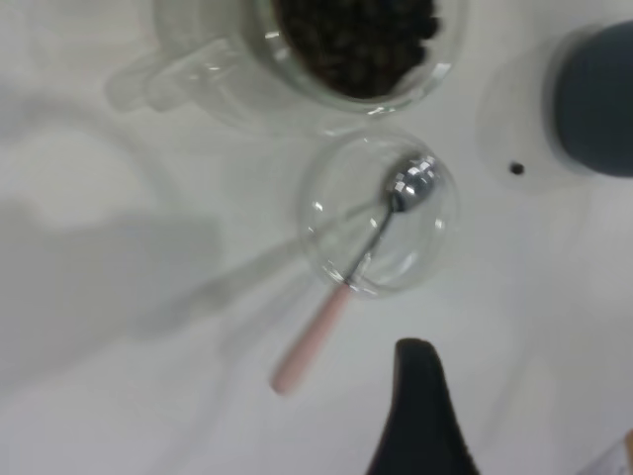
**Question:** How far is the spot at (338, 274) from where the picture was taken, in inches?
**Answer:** roughly 12.7 inches

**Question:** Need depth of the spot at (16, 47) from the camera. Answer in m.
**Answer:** roughly 0.235 meters

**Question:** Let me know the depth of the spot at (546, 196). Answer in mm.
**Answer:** roughly 390 millimeters

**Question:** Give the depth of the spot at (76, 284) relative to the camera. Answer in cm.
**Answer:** roughly 25.9 centimeters

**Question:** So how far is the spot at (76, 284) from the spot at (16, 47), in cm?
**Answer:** roughly 9.7 centimeters

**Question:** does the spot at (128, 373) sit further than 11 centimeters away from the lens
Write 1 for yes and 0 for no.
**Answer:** 1

